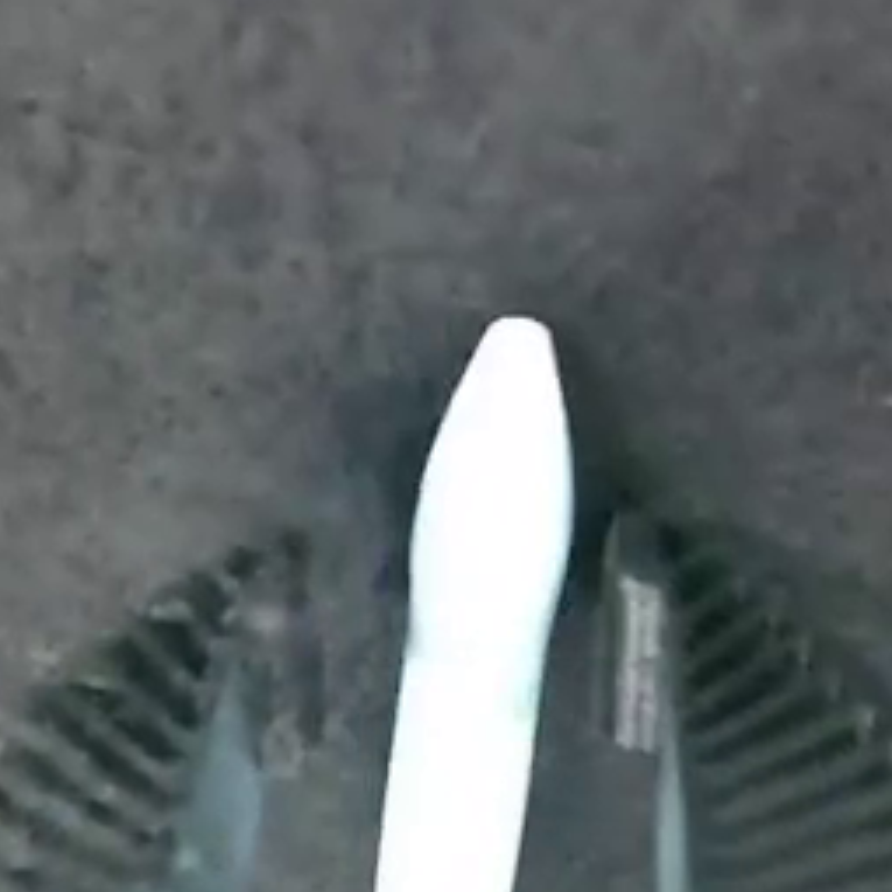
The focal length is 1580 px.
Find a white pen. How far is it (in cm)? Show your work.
Position in the image: (494, 519)
Edge pixels: (391, 763), (526, 776)
Size in the image = sqrt((526 - 391)^2 + (776 - 763)^2) = 136 px
Real size ≈ 1.1 cm
Distance from the camera = focal length * real size / size in the image = 1580 * 1.1 / 136 = 12.8 cm
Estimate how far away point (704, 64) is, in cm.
10.6
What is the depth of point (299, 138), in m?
0.111
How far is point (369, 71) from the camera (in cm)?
10.8
